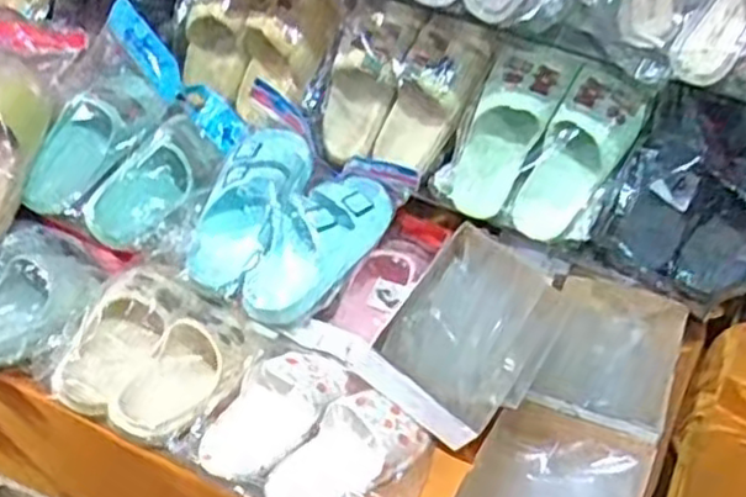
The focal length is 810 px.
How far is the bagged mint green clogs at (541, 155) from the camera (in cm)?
98.4
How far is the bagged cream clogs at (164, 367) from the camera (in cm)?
93.9
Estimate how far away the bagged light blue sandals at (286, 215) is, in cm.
104.8
